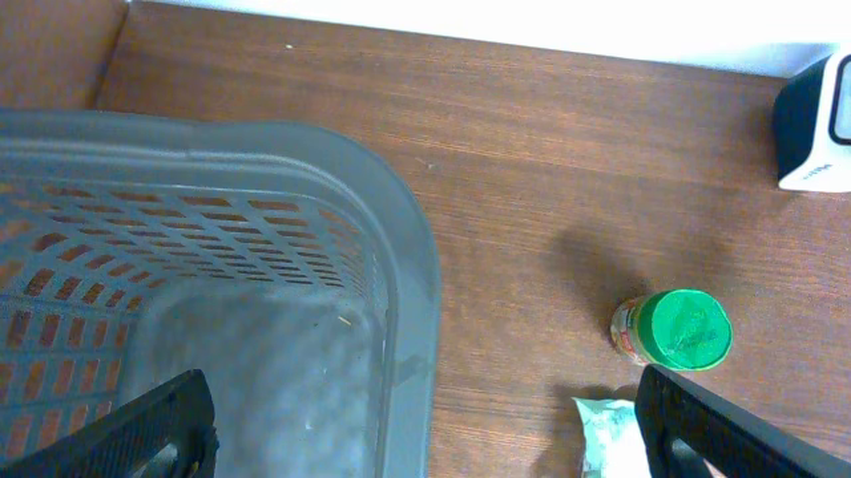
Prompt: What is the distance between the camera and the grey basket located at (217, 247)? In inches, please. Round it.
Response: 12

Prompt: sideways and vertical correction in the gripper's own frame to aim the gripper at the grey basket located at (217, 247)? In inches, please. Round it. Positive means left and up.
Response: +6, -3

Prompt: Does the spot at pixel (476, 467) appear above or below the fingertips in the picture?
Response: below

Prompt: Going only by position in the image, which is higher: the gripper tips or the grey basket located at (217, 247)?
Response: the grey basket located at (217, 247)

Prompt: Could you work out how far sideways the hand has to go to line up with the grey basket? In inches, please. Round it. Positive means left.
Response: +6

